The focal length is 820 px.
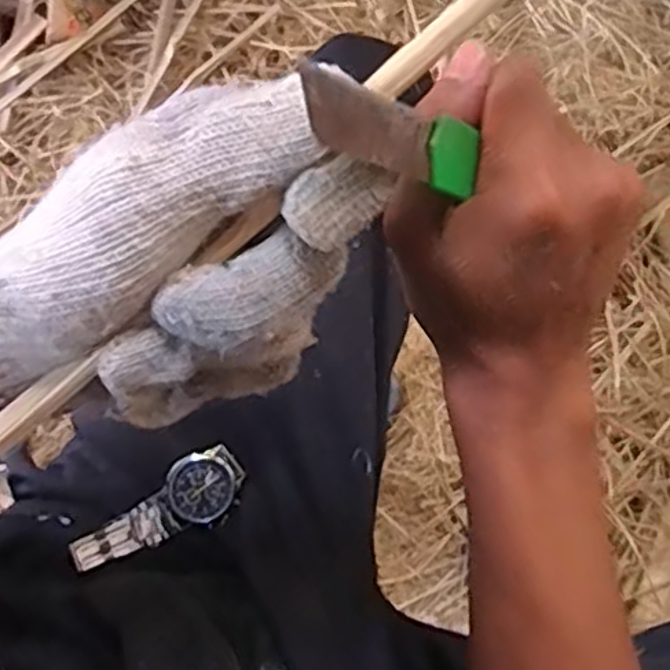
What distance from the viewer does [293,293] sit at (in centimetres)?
21.8

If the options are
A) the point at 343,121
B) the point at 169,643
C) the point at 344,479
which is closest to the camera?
the point at 343,121

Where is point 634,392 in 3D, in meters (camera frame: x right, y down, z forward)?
(0.284, 0.055, 0.763)

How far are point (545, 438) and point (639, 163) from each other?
69.9 cm

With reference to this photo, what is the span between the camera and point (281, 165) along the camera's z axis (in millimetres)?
203

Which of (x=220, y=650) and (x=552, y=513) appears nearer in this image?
(x=552, y=513)

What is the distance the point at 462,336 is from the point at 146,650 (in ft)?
0.75

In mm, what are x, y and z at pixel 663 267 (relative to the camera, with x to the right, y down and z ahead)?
(345, -71, 836)

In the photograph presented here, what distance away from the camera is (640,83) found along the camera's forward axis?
0.88 m

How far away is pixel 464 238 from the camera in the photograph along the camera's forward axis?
23.6 centimetres

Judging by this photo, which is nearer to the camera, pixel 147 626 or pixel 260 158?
pixel 260 158

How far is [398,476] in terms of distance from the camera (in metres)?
0.80

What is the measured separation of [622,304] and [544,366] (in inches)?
23.65

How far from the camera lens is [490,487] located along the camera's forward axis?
271 millimetres

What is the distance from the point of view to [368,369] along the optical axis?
0.47 meters

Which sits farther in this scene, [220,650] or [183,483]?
[183,483]

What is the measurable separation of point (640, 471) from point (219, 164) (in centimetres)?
65.1

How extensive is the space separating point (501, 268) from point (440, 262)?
0.060ft

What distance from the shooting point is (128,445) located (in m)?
0.49

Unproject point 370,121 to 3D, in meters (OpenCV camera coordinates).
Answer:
(0.009, -0.053, 0.199)

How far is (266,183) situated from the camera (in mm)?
205

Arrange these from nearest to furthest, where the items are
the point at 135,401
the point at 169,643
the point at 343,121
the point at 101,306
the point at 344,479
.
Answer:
the point at 343,121 → the point at 101,306 → the point at 135,401 → the point at 169,643 → the point at 344,479

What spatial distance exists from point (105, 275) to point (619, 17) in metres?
0.89
